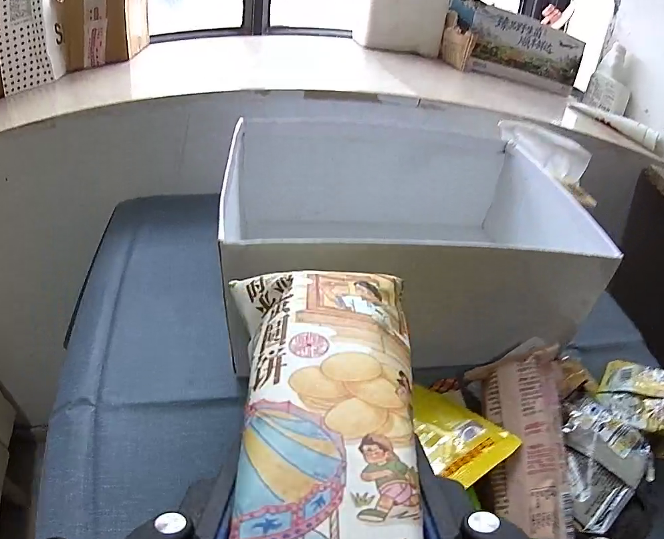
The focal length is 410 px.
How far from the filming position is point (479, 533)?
66 millimetres

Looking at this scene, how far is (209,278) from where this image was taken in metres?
0.370

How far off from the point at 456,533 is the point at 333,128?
37.2 cm

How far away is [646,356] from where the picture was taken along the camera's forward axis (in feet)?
1.150

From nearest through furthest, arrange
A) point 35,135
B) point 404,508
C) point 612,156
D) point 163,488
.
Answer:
point 404,508
point 163,488
point 35,135
point 612,156

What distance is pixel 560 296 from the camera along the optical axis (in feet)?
0.899

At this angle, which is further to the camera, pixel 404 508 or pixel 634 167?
pixel 634 167

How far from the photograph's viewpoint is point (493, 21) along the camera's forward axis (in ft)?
2.213

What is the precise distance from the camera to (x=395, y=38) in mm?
752

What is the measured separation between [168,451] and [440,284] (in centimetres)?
20.7

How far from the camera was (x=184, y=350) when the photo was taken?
0.300 metres

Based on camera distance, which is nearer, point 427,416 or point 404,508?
point 404,508

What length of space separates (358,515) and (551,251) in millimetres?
230

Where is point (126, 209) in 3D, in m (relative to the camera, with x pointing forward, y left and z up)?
(0.461, 0.251, 0.082)

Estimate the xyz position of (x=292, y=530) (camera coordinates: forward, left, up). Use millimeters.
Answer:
(69, 8, -51)

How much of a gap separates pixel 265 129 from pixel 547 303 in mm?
292

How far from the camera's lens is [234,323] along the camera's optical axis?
255 millimetres

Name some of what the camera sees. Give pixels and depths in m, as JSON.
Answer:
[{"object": "blue table", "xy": [135, 384], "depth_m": 0.271}, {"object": "long cream biscuit packet", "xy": [329, 464], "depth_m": 0.083}, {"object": "brown bar", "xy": [529, 444], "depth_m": 0.206}, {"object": "empty white box", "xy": [402, 260], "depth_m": 0.235}]
